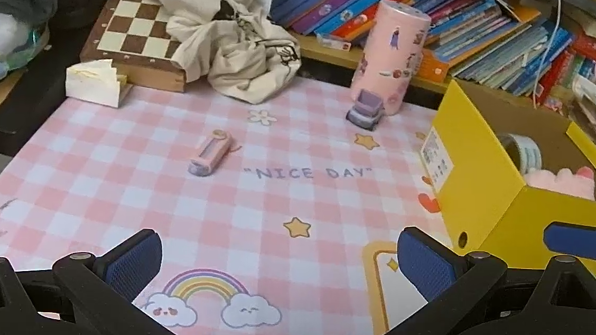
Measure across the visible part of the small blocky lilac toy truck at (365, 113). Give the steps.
Real size ~ 5.3 cm
Edge pixels: (357, 126), (377, 95)
Size in pixels = sqrt((377 - 357)**2 + (126 - 95)**2) = 37 px
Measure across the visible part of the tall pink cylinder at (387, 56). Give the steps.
Real size ~ 8.7 cm
Edge pixels: (363, 48), (418, 67)
Size in pixels = sqrt((418 - 363)**2 + (67 - 48)**2) = 58 px
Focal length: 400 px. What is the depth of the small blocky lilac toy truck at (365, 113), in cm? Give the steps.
Distance = focal length * real size / size in pixels = 400 * 5.3 / 37 = 57.3 cm
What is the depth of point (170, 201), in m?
0.354
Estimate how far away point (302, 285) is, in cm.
31.0
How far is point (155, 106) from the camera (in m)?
0.475
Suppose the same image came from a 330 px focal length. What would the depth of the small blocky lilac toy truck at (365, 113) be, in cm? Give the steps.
Distance = focal length * real size / size in pixels = 330 * 5.3 / 37 = 47.3 cm
